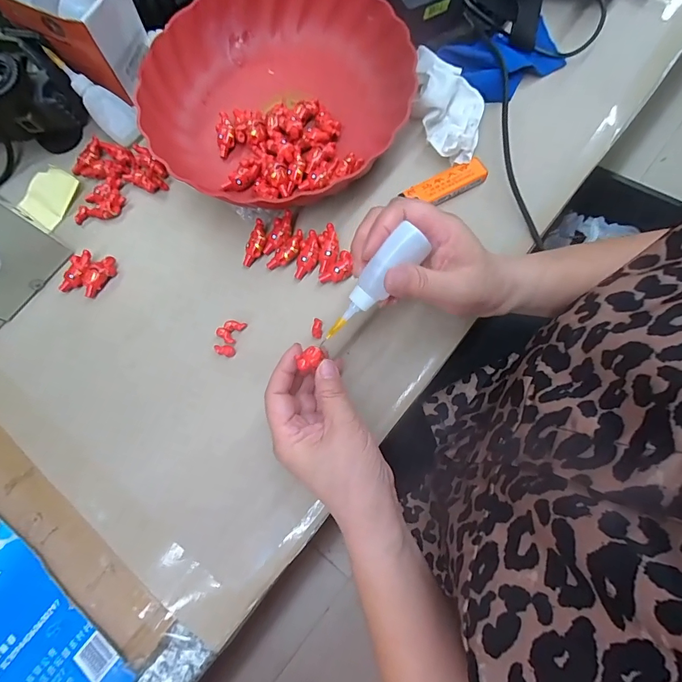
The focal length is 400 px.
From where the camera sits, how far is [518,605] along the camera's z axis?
18.5 cm

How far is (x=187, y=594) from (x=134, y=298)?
0.251 meters

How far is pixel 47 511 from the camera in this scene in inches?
12.71

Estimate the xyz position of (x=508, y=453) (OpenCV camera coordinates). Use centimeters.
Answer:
(9.8, 6.6, 23.4)

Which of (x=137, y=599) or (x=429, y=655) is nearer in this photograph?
(x=429, y=655)

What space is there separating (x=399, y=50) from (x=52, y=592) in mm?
533

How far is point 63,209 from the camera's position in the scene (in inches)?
15.73

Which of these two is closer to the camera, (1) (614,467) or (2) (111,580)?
(1) (614,467)

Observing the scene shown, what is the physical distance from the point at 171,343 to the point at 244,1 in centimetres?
34.8

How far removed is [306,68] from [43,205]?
30.6 cm

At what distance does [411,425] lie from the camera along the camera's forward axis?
42.2 centimetres

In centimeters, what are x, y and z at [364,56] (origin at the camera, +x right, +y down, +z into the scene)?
(2.3, -28.1, 39.6)

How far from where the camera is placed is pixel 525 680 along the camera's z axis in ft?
0.556

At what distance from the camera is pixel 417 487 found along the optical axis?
40.5 centimetres

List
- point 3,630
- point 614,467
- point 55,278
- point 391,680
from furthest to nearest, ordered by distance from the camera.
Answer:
1. point 55,278
2. point 3,630
3. point 391,680
4. point 614,467

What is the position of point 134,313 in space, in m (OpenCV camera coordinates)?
(-0.188, -0.025, 0.366)

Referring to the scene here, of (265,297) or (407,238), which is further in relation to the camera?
(265,297)

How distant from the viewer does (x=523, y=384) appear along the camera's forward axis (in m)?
0.253

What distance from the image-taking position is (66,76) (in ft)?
1.249

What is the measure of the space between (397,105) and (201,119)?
7.91 inches

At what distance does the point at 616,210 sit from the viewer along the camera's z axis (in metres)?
1.033

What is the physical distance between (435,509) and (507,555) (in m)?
0.209

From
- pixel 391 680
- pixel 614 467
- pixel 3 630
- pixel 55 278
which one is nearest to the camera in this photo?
pixel 614 467
